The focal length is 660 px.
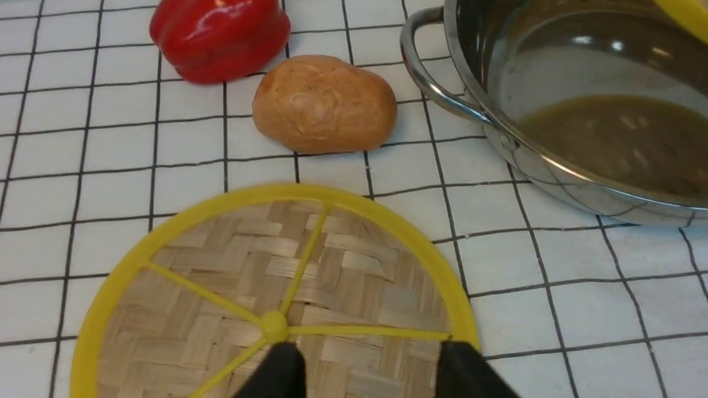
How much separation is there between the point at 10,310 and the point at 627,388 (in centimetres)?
34.8

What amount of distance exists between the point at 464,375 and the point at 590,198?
11.83 inches

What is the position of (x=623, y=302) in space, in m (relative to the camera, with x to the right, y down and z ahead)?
(0.156, 0.060, 0.381)

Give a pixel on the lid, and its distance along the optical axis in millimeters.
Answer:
[267,297], 348 millimeters

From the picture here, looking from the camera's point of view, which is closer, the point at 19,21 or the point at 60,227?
the point at 60,227

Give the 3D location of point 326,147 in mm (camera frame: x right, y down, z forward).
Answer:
(-18, -33, 420)

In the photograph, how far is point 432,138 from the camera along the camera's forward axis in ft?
1.47

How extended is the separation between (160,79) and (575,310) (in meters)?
0.32

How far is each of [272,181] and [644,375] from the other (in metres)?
0.25

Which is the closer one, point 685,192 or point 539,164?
point 539,164

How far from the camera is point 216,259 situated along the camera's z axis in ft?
1.22

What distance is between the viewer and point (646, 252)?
398 mm

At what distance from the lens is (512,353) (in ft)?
1.20

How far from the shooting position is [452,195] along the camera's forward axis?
0.42m

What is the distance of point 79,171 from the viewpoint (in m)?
0.43

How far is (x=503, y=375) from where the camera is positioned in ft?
1.17

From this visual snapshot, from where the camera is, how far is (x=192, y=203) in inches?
16.56

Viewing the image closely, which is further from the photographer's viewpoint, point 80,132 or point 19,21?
point 19,21
